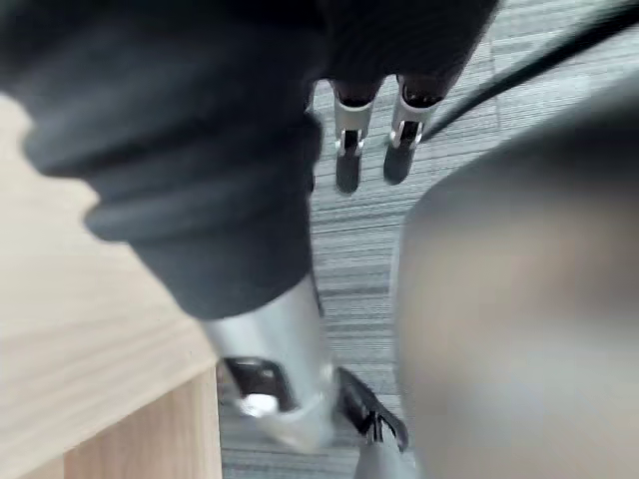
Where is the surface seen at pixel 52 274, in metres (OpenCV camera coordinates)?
(-0.285, 0.026, 0.332)

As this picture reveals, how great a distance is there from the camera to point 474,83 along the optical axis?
0.567m

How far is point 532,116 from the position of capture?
53.4 cm

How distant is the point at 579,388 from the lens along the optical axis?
3.44 inches

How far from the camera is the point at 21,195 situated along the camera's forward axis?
1.021 feet

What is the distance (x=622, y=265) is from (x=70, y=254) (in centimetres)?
46.1

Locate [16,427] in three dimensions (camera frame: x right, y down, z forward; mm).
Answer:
(-296, 178, 295)

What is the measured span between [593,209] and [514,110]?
566 millimetres

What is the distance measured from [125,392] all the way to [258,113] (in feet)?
1.636

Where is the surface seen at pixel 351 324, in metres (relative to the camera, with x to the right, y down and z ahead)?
(0.085, 0.152, 0.619)

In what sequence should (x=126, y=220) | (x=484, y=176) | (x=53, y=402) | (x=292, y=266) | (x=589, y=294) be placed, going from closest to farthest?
(x=126, y=220) < (x=292, y=266) < (x=589, y=294) < (x=484, y=176) < (x=53, y=402)

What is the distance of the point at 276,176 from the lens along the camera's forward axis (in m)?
0.054

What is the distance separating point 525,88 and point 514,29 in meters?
0.118

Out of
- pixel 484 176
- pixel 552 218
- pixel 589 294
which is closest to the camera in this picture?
pixel 589 294

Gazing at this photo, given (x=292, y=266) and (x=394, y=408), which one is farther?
(x=394, y=408)

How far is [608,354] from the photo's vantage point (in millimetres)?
84

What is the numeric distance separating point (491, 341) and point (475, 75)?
0.658m

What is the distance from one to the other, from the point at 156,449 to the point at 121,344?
1.191 ft

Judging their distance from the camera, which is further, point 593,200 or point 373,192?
point 373,192

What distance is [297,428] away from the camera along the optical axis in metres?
0.141

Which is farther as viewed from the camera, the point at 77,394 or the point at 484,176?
the point at 77,394

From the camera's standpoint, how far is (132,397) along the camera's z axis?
43.0 cm

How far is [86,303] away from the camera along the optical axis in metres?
0.367
